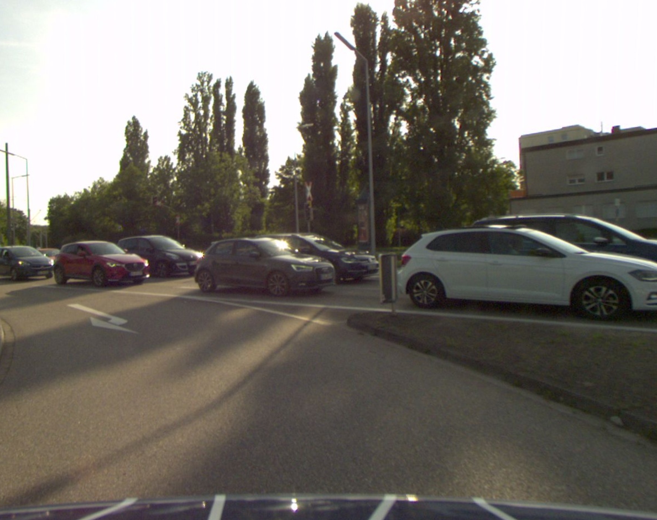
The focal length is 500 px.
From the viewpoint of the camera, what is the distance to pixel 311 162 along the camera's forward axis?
6124 centimetres

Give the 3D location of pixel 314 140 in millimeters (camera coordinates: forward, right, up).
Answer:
(61608, -2254, 14502)

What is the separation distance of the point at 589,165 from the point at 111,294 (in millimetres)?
64324

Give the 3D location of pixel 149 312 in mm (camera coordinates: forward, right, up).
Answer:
(10801, -4091, -1189)

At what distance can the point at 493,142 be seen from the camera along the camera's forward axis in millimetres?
49382

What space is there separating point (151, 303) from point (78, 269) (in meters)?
5.56

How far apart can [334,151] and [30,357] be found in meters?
57.2

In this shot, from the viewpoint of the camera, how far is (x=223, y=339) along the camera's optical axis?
7965 millimetres

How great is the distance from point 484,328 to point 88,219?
74.5 m

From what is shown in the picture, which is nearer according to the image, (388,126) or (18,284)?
(18,284)

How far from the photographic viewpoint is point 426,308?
1050 cm

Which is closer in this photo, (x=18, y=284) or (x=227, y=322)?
(x=227, y=322)

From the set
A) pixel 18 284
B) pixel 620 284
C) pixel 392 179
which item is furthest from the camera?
pixel 392 179

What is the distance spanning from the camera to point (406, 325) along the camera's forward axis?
824cm

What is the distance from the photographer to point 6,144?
131ft

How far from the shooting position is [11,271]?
18.7m

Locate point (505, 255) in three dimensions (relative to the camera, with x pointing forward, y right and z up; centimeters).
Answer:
(1010, 306, 11)

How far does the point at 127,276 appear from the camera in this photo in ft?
50.8

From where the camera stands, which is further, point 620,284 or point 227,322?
point 227,322

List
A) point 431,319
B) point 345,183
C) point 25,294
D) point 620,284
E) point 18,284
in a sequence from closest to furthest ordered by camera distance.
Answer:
point 620,284 < point 431,319 < point 25,294 < point 18,284 < point 345,183

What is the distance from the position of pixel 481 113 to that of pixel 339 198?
20.5 metres

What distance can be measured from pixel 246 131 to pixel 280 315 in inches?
2657

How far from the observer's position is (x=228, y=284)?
41.3 feet
